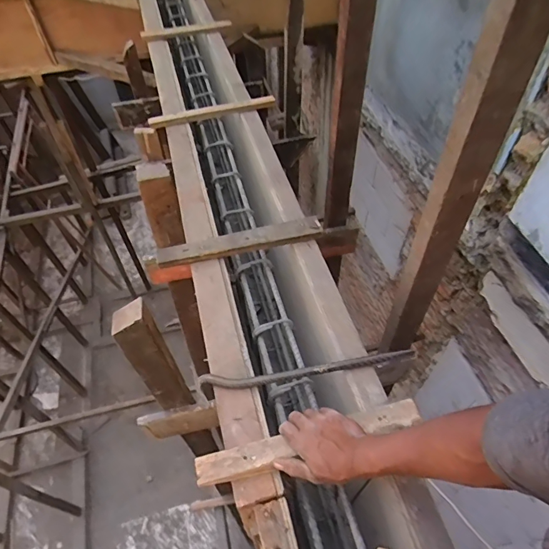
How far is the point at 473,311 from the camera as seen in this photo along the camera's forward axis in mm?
1842

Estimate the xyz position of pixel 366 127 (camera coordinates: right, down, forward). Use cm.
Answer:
(53.4, -85.4, 240.0)

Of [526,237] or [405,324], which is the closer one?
[405,324]

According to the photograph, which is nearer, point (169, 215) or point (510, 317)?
point (169, 215)

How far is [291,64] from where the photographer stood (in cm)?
155.7

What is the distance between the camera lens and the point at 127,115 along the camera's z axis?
2028mm

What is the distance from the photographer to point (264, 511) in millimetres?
590

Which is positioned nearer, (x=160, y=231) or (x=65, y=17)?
(x=160, y=231)

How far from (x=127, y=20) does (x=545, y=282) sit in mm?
2106

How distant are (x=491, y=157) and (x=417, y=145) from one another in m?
1.346

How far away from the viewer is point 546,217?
1238 mm

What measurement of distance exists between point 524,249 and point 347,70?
2.731 ft

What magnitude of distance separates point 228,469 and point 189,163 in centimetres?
75.5

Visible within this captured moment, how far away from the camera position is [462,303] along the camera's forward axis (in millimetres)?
1914

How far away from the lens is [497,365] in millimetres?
1749

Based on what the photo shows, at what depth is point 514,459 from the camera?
0.293 m

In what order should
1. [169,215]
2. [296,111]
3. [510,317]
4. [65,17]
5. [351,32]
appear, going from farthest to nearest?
1. [65,17]
2. [296,111]
3. [510,317]
4. [169,215]
5. [351,32]

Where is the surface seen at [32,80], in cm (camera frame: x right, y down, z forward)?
(-130.3, -104.3, 222.1)

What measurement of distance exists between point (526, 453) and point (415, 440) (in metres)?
0.236

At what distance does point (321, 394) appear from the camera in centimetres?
82.6

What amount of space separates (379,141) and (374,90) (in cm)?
25.7

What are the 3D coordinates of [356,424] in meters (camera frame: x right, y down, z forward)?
(0.122, 0.224, 0.613)

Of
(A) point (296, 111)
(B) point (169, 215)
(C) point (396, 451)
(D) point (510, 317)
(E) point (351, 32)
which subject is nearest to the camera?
(C) point (396, 451)
